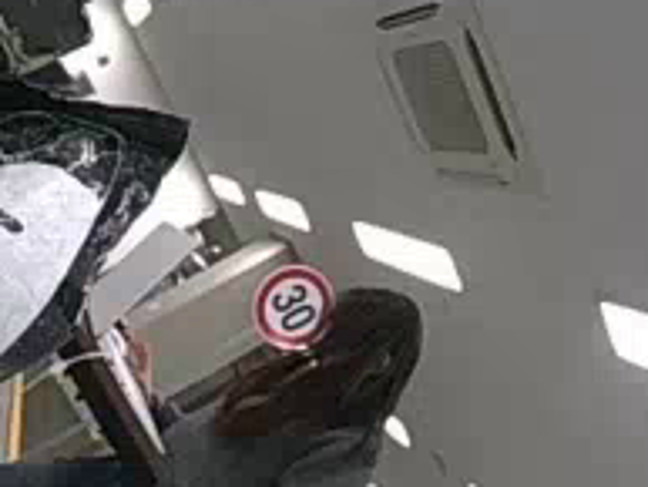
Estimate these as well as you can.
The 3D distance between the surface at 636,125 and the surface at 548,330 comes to 145 cm.
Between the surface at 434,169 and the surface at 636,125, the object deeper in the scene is the surface at 434,169.
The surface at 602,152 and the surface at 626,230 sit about 32 cm from each other.
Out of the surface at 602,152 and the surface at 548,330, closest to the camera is the surface at 602,152.
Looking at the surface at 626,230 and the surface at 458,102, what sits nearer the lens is the surface at 626,230.
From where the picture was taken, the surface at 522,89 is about 306 cm away.
